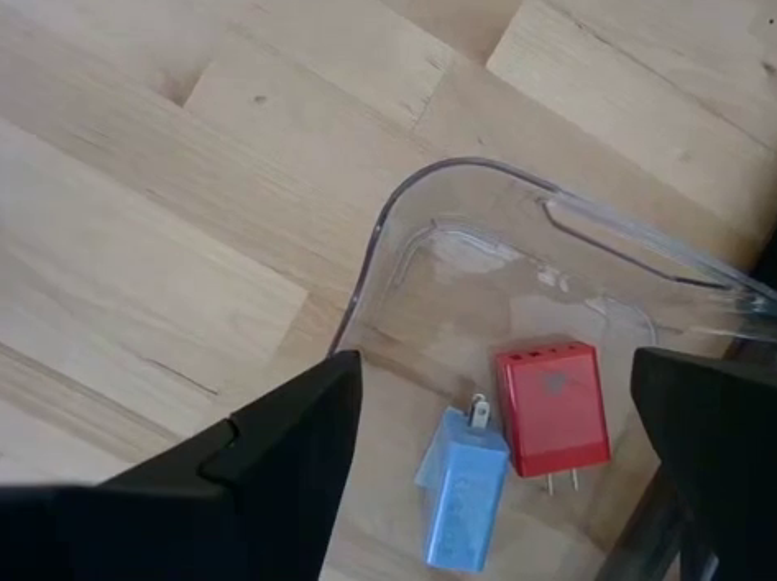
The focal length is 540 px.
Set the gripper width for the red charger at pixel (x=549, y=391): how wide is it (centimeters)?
4.7 cm
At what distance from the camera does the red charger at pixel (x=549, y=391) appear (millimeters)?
254 mm
